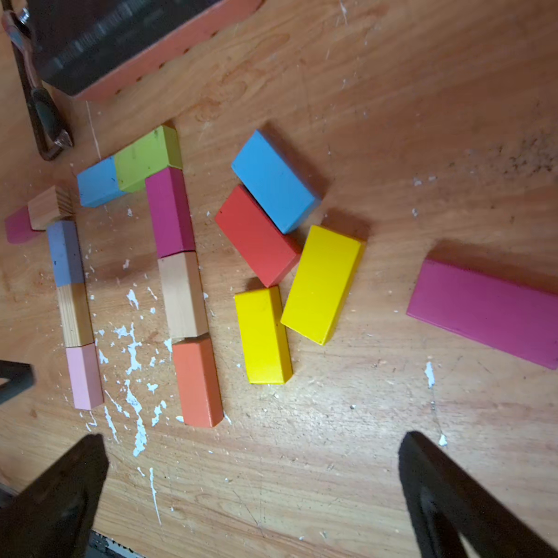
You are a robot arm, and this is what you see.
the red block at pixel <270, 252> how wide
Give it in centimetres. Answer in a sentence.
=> The red block at pixel <270, 252> has a width of 2.9 cm.
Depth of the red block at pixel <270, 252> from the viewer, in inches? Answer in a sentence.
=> The range from the camera to the red block at pixel <270, 252> is 7.8 in.
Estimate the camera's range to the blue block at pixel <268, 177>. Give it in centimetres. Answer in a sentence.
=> The z-distance from the camera to the blue block at pixel <268, 177> is 19.6 cm.
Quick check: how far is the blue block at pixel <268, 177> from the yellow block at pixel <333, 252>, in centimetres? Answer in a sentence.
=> Taking depth into account, the blue block at pixel <268, 177> and the yellow block at pixel <333, 252> are 6.1 cm apart.
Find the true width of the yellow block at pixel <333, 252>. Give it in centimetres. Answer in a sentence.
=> The yellow block at pixel <333, 252> has a width of 3.1 cm.
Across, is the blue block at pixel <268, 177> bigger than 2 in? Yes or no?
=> no
